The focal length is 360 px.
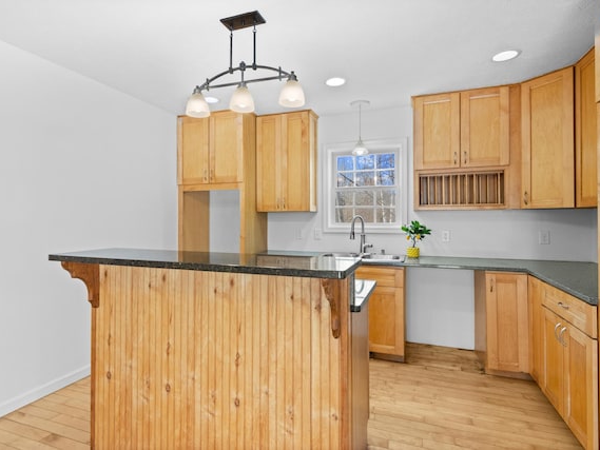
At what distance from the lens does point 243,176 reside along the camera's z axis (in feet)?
12.5

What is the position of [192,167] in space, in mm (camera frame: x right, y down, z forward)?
(-1221, -657, 4025)

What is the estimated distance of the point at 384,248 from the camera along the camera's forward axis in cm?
395

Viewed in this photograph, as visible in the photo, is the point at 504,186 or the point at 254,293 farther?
the point at 504,186

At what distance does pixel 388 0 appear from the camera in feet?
6.54

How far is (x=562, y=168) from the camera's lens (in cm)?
297

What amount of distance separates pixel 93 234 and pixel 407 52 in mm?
2909

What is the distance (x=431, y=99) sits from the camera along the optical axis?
11.4 ft

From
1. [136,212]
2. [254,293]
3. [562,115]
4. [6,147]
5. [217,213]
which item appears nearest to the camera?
[254,293]

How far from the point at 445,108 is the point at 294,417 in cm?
303

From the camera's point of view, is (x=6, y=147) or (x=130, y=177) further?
(x=130, y=177)

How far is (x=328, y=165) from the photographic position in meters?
4.14

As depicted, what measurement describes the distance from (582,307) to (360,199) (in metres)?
2.37

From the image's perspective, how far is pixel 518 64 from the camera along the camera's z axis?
285 centimetres

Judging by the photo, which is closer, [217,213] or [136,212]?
[136,212]

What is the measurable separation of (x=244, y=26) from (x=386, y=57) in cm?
111

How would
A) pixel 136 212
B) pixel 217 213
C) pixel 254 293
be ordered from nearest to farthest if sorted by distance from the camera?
pixel 254 293 < pixel 136 212 < pixel 217 213

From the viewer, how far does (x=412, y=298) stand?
3.84 metres

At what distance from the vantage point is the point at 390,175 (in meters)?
3.97

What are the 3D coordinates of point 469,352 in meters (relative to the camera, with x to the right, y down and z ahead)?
(1.66, 1.25, 3.62)

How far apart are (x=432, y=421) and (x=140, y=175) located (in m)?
3.28

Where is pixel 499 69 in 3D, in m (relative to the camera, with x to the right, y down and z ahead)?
(1.57, -1.24, 2.92)

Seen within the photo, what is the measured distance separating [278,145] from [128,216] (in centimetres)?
172
